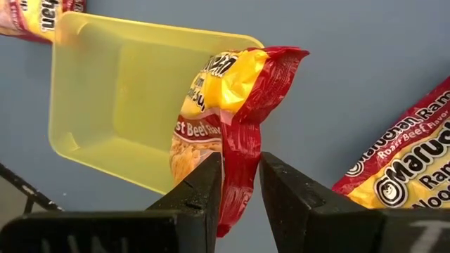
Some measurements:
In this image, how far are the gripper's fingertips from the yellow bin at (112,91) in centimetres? About 21.3 cm.
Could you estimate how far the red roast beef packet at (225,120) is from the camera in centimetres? 10.2 cm, roughly.
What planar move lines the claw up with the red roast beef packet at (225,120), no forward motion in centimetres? Roughly 1.0 cm to the left and 2.2 cm up.
